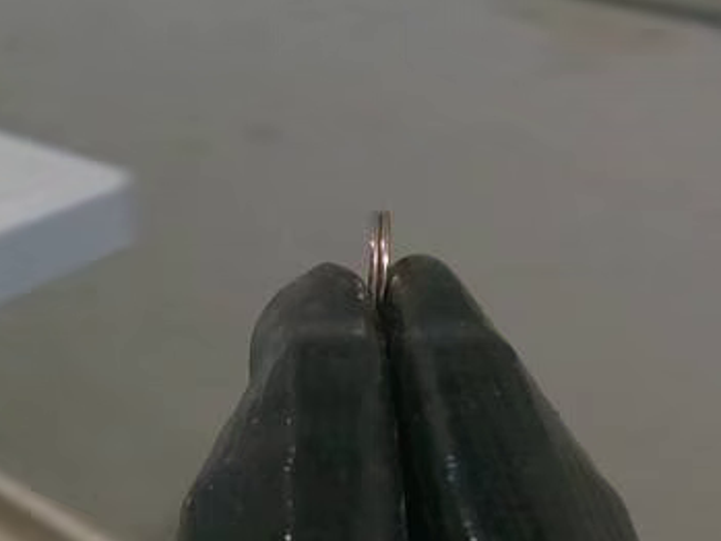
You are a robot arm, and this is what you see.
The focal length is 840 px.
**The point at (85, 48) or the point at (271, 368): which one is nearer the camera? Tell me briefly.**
The point at (271, 368), by the look of it.

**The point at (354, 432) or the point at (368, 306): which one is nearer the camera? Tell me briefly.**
The point at (354, 432), by the look of it.

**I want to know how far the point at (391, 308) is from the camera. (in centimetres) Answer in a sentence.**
The depth is 8.5 cm.

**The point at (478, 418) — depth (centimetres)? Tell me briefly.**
Depth: 6.8 cm.

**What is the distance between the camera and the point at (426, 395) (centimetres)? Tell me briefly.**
Somewhere near 7.0 cm.

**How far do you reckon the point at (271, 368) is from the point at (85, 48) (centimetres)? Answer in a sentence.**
My estimate is 80.8 cm.

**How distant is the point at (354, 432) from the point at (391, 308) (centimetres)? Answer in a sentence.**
I get 2.2 cm.

